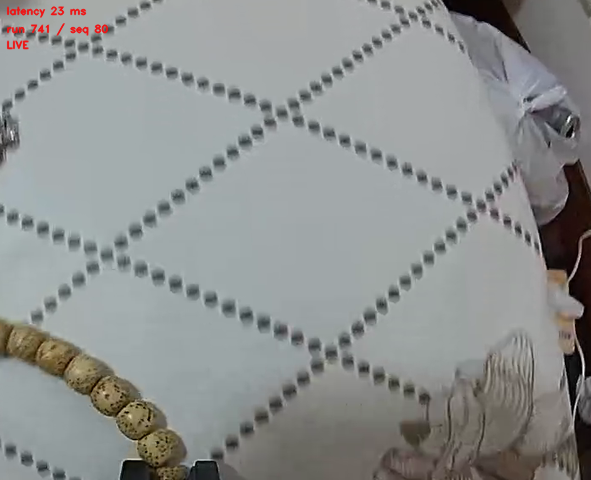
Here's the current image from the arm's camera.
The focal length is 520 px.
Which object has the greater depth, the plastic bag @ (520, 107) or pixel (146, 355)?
the plastic bag @ (520, 107)
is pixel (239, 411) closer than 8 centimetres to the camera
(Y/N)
N
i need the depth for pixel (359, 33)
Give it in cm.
16 centimetres
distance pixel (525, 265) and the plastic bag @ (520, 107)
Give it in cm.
41 centimetres
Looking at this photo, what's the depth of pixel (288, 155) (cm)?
14 centimetres
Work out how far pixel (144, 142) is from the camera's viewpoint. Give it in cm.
14 centimetres
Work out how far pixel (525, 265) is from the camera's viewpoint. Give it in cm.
15 centimetres
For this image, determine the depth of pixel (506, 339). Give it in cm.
14 centimetres
